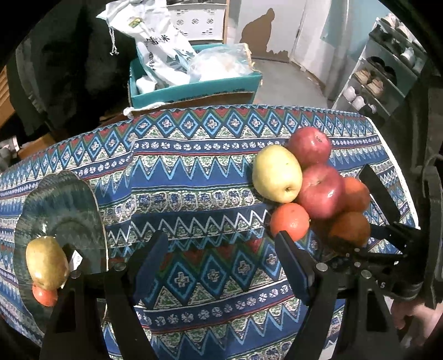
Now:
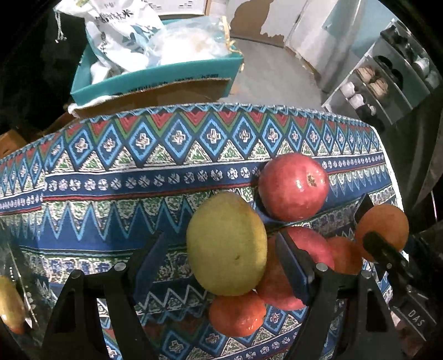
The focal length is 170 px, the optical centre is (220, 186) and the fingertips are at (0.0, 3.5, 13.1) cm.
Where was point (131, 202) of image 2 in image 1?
[209, 158]
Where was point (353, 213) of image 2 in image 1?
[357, 175]
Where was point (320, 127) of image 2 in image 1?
[323, 117]
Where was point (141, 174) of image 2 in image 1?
[214, 142]
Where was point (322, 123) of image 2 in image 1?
[324, 115]
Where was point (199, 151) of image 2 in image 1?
[248, 130]
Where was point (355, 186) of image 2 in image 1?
[356, 158]
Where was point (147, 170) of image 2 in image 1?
[218, 140]
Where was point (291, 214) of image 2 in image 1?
[311, 158]
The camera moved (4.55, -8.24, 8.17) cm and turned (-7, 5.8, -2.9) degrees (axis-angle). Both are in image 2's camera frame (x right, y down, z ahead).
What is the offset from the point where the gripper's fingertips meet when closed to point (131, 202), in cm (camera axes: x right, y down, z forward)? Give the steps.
In image 1: (209, 158)
Lens distortion: large, but it has little effect on this depth
With the camera's turn undone = (209, 158) rotated by (7, -5.8, 2.9) degrees = (193, 135)
Disparity in y = 135 − 202 = -67 px
Pixels from centre = 135 − 186 = -51 px
Depth = (focal length × move down − pixels from centre × move ahead) / disparity = (170 × (-8.24) − (-51) × 8.17) / (-67) = (-1400.8 − (-416.67)) / (-67) = -984.13 / (-67) = 14.7 cm
Right of the camera ≈ -8.5 cm
Down from the camera ≈ 1.5 cm
From the fingertips = (right, down, depth) − fingertips = (-8.5, 1.5, 14.7) − (0.0, 3.5, 13.1) = (-8.5, -2.0, 1.6) cm
Between the fingers? no
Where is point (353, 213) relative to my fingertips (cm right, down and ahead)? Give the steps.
In image 1: (357, 175)
Lens distortion: too large to triangulate
Depth by eye ≈ 20.4 cm
Right of the camera ≈ 20.8 cm
Down from the camera ≈ 4.2 cm
From the fingertips = (right, down, depth) − fingertips = (20.8, 4.2, 20.4) − (0.0, 3.5, 13.1) = (20.8, 0.7, 7.3) cm
Between the fingers? no
